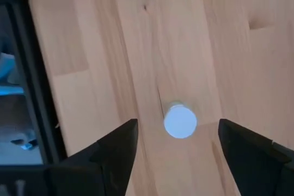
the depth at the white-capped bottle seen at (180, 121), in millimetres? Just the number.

145

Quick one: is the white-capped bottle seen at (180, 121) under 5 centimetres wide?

Yes.

